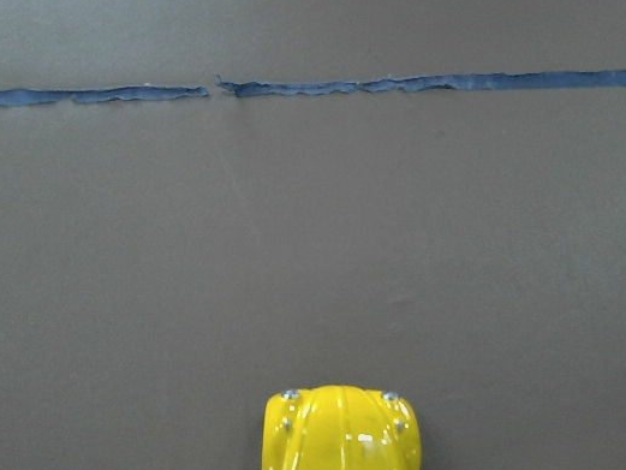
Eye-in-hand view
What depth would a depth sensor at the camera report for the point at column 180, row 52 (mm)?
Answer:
258
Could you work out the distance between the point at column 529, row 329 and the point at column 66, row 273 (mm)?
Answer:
172
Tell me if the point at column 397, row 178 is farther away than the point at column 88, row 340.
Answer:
yes
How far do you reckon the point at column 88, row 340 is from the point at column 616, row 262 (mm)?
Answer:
202
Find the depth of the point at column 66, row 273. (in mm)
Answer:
205
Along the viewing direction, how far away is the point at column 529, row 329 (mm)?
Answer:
206
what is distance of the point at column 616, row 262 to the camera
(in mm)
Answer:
221
